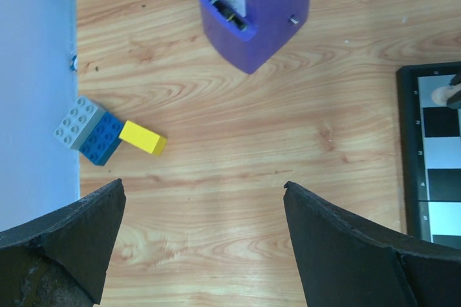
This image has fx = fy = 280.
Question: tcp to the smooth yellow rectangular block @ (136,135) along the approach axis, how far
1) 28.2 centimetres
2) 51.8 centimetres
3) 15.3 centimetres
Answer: 3

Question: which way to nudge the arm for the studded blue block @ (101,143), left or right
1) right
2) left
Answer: 2

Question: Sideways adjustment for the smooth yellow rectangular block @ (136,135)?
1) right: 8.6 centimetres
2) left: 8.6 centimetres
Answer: 2

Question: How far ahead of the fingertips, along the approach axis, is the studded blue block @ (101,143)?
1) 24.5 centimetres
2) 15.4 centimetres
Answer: 2

